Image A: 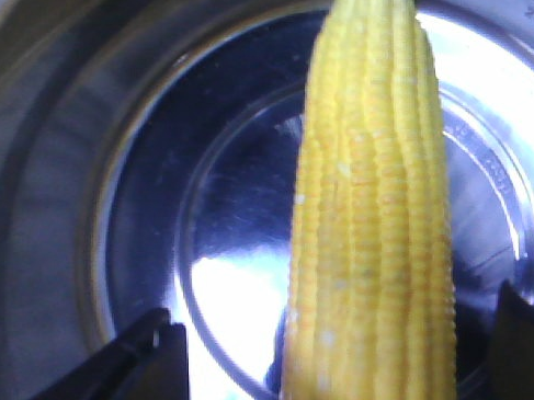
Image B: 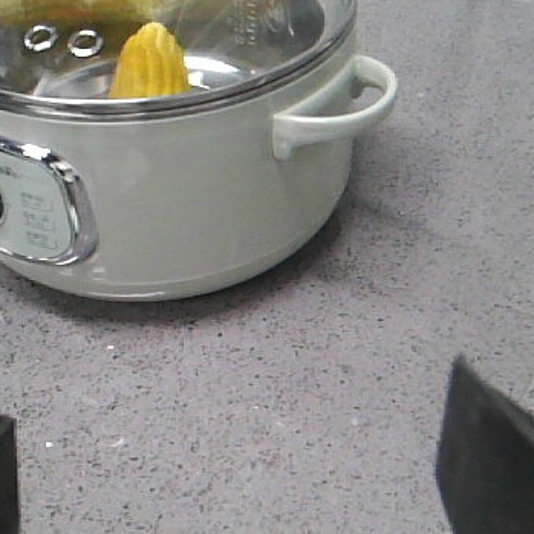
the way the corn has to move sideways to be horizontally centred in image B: right.
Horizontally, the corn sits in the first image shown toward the right.
